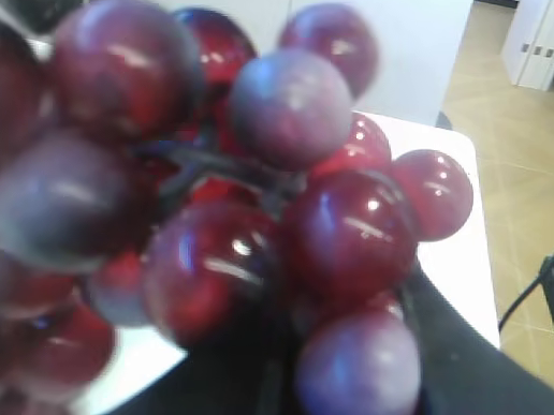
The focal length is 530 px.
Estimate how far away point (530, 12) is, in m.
2.600
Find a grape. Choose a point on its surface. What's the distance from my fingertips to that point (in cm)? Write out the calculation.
Where the fingertips would meet: at (341, 278), depth ≈ 12.0 cm
Grape: at (358, 367), depth ≈ 6.8 cm
Ahead = object depth - fingertip depth = 6.8 - 12.0 = -5.2 cm
Right of the fingertips ≈ 0.1 cm
Down from the fingertips ≈ -0.2 cm
Distance = √(ahead² + right² + down²) = √((-5.2)² + 0.1² + (-0.2)²) = 5.2 cm
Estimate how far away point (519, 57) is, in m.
2.658
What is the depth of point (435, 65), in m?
1.177
